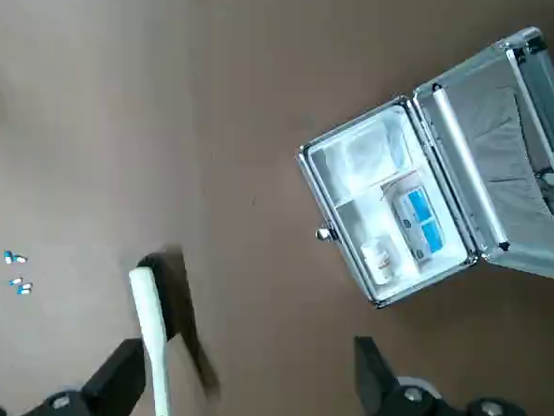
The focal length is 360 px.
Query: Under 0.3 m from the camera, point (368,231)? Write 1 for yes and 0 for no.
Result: 0
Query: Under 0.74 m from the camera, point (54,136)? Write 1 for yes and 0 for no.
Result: 1
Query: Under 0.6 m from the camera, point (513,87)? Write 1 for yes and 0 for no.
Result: 1
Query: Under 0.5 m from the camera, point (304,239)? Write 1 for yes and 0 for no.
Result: 0
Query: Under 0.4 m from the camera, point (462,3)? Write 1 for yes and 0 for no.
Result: 0
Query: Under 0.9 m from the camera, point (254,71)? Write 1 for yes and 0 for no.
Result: 1
